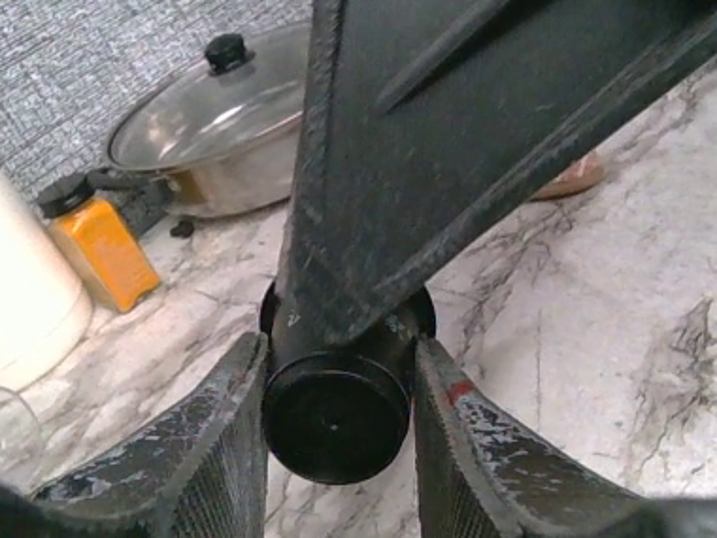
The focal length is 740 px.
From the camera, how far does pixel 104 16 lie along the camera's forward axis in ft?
2.326

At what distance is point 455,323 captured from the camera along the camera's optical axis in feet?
1.424

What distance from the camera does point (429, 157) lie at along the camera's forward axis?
0.112 m

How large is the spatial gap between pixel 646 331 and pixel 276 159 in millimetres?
315

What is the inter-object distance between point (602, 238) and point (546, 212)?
51 millimetres

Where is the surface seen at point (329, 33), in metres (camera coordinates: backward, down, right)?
(-0.108, -0.035, -0.004)

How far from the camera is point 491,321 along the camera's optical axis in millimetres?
425

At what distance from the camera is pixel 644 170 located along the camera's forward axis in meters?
0.485

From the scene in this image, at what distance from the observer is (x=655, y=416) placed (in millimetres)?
336

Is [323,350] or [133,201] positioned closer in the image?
[323,350]

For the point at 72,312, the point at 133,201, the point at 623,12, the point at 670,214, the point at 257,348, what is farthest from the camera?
the point at 133,201

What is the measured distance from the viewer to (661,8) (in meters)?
0.105

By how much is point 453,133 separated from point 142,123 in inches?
25.35

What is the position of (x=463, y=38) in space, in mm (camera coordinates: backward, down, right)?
(-107, -34, 15)

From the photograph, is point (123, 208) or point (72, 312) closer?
point (72, 312)

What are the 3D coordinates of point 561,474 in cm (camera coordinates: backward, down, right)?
(-8.1, 2.3, 2.2)

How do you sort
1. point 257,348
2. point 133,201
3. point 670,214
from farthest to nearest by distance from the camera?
1. point 133,201
2. point 670,214
3. point 257,348

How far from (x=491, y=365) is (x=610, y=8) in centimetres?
30.7

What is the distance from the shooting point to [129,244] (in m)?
0.569

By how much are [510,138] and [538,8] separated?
0.062ft

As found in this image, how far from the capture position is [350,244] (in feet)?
0.375

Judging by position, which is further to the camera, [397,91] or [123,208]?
[123,208]

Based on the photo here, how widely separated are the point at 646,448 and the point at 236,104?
20.06 inches
